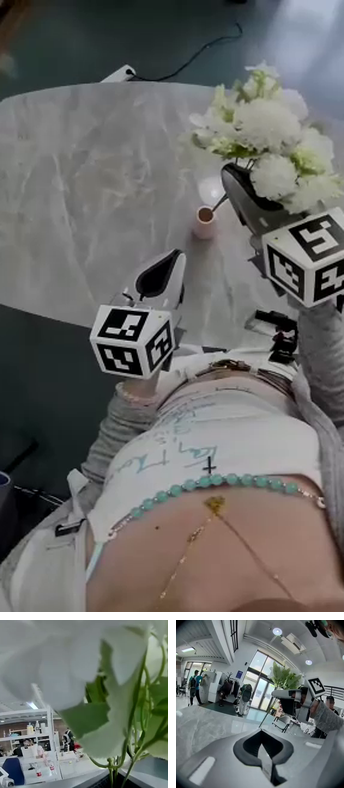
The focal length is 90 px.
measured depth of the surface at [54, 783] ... 58.2 cm
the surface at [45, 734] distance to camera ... 155.8 cm
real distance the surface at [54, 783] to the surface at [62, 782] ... 6.7 cm
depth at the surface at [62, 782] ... 58.9 cm
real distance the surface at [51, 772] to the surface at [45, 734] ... 74.7 cm
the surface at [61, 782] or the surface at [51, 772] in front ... the surface at [61, 782]
